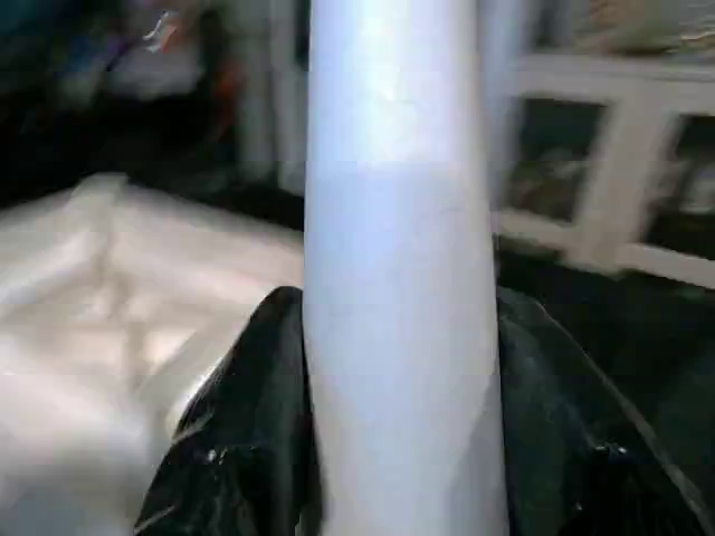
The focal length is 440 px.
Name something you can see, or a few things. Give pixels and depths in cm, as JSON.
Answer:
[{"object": "long white tube leg", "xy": [398, 223], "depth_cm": 8.7}]

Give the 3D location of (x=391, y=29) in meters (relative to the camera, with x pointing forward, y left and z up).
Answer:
(0.095, -0.008, 0.053)

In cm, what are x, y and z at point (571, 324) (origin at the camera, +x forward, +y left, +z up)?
(44.9, -22.2, -5.5)

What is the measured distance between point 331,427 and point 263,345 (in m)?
0.022

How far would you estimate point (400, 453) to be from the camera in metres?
0.081

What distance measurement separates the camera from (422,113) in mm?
95

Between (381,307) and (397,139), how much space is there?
36 mm

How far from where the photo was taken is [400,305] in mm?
85

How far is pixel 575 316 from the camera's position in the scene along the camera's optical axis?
0.461 metres

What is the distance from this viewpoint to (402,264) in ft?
0.283

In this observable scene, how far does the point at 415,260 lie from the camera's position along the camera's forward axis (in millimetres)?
86

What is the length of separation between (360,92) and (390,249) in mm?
37

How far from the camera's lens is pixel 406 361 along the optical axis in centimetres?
8.3

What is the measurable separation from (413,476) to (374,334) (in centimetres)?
2.7

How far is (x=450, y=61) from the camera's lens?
9.8 centimetres
